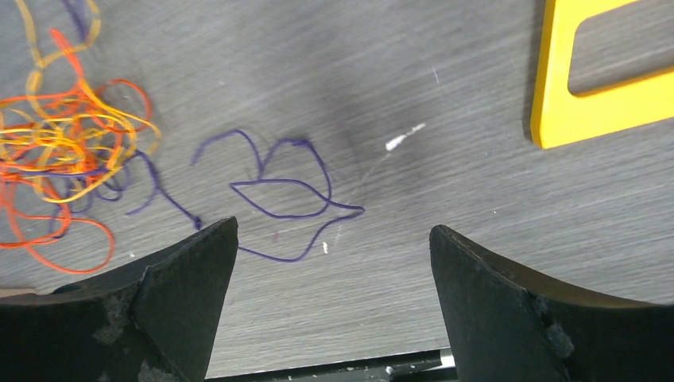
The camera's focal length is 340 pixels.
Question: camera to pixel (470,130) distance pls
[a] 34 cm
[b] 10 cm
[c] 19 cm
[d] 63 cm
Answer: c

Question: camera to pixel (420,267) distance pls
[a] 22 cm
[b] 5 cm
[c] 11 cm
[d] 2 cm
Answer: a

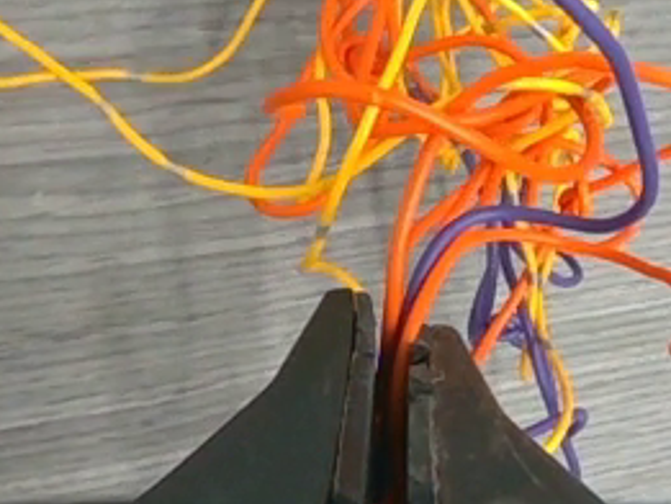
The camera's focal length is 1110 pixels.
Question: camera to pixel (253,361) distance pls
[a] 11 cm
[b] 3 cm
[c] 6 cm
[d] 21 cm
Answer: d

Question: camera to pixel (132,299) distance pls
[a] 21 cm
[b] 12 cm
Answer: a

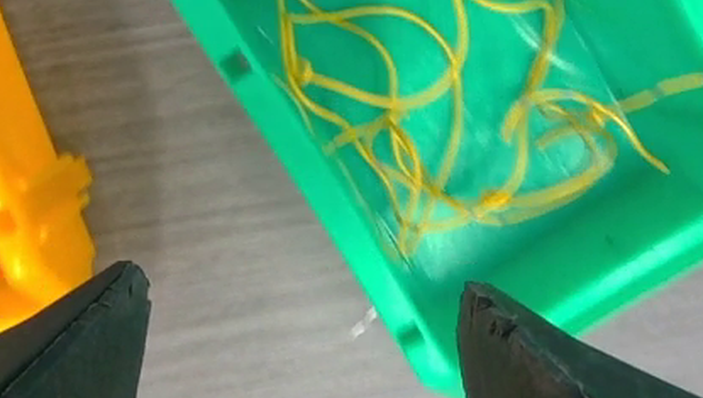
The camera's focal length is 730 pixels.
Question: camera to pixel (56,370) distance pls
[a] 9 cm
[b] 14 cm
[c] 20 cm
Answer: a

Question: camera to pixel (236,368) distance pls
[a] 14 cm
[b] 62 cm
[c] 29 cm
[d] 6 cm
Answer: c

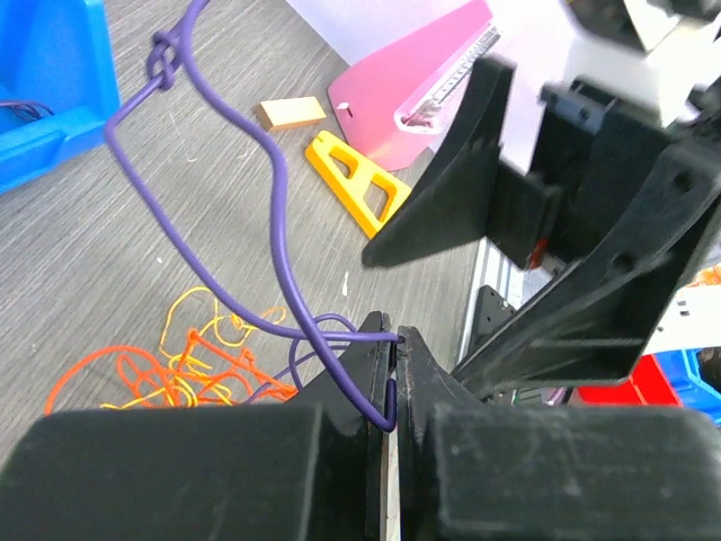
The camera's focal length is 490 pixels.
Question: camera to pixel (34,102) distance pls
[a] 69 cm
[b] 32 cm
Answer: b

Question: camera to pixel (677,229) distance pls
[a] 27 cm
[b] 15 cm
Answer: b

